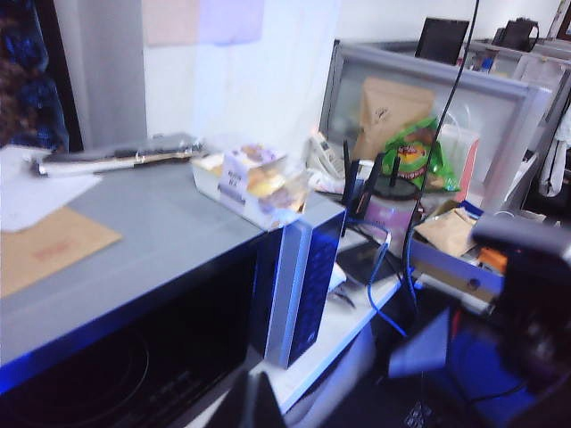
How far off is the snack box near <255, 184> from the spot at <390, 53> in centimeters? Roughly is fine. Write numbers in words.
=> Ninety-five centimetres
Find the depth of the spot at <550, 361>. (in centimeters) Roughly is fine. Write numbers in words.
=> Twenty-seven centimetres
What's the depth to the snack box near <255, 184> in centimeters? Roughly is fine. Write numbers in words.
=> Forty-four centimetres
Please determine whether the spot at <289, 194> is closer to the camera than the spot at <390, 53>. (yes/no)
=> Yes
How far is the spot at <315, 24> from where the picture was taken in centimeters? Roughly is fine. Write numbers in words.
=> One hundred two centimetres
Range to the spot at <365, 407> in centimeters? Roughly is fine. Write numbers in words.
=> Eighty-five centimetres
